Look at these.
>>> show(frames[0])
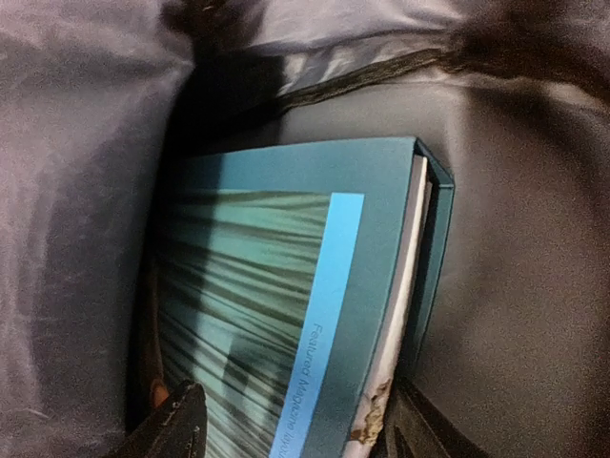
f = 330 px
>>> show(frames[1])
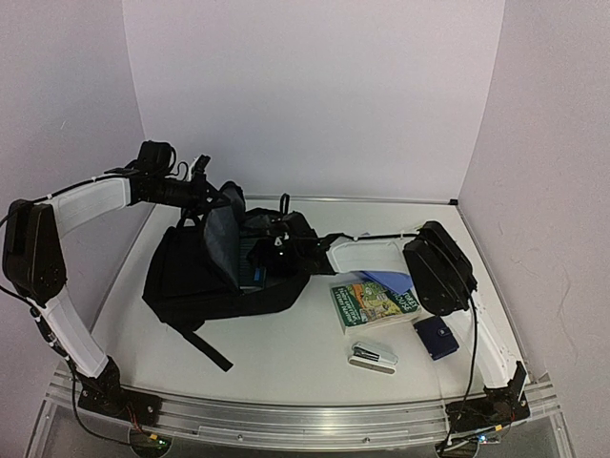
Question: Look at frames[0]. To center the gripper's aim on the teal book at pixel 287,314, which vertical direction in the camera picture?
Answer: Up.

